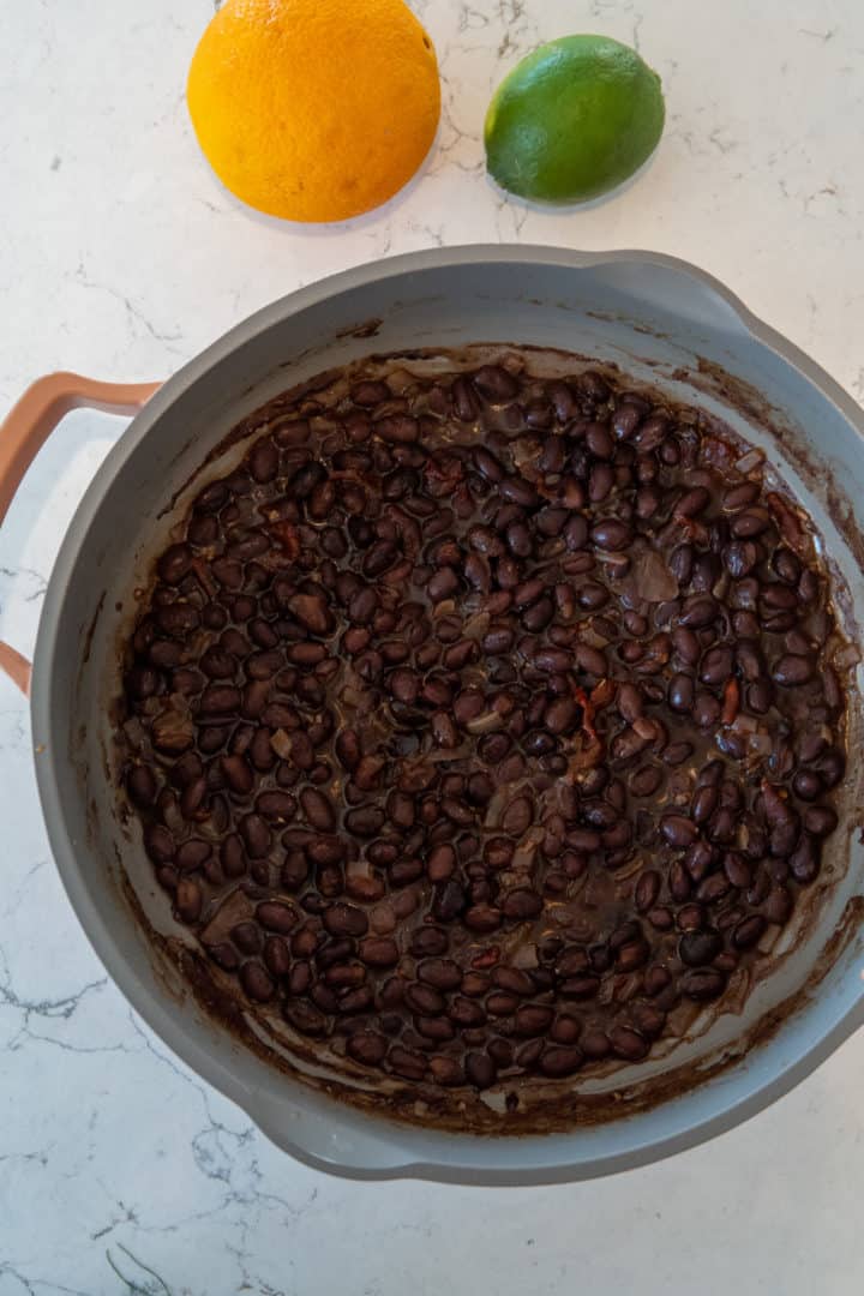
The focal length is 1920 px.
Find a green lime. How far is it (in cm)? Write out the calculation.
Location: (573, 119)
Edge pixels: (491, 174), (651, 69)
Span in pixels = √((651 - 491)² + (174 - 69)²) = 191 px
Actual span ≈ 6.0 cm
Depth = focal length × actual span / span in pixels = 1920 × 6.0 / 191 = 60.3 cm
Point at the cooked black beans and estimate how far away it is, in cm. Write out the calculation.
Location: (486, 719)
Edge pixels: (258, 1005), (714, 435)
Span in pixels = √((714 - 258)² + (1005 - 435)²) = 730 px
Actual span ≈ 24.2 cm
Depth = focal length × actual span / span in pixels = 1920 × 24.2 / 730 = 63.6 cm
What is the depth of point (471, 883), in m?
0.638
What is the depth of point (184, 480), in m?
0.621
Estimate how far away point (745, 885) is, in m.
0.637
